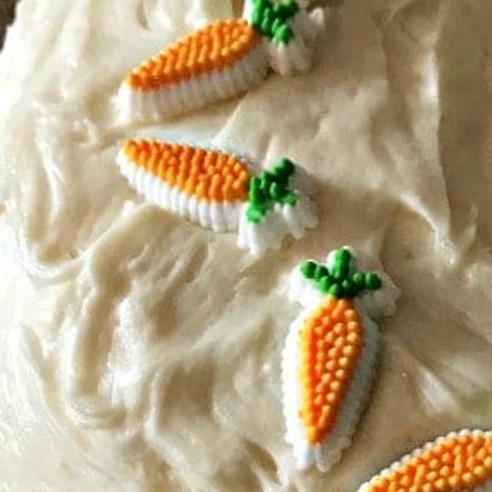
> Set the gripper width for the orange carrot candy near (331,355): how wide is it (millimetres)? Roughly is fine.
13 mm
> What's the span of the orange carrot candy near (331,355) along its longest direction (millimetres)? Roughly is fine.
32 mm
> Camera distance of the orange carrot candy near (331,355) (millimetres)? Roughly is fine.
351 mm
